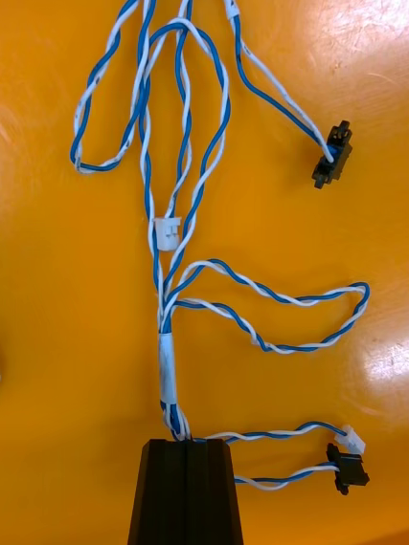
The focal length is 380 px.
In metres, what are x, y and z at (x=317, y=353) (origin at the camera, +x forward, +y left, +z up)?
(0.116, -0.034, -0.024)

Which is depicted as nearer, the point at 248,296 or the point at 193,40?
the point at 193,40

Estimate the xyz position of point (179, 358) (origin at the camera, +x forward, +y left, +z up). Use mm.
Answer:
(111, 7, -25)

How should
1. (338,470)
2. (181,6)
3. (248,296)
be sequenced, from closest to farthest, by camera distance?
(181,6)
(248,296)
(338,470)

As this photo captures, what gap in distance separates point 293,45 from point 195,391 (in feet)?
0.317

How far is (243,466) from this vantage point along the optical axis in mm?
127

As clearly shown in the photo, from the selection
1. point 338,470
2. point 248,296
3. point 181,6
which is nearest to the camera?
point 181,6

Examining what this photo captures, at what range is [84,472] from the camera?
0.120 m

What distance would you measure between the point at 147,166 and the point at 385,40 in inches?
2.54

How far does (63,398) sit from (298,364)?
7.1cm

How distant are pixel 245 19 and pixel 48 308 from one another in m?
0.087

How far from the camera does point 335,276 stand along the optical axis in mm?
109

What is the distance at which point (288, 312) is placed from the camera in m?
0.110

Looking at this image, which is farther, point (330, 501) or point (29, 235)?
point (330, 501)

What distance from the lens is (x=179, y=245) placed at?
9.7cm

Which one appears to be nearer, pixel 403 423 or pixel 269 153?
pixel 269 153

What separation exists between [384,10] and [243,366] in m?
0.098

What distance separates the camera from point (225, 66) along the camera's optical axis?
8.8cm

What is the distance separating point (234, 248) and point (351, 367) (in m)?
0.055

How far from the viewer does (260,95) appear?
0.088 meters

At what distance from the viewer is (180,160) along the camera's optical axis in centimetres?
9.2

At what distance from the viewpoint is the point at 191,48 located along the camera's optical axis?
8.6 cm

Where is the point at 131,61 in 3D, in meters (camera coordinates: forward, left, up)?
(0.085, 0.017, 0.048)
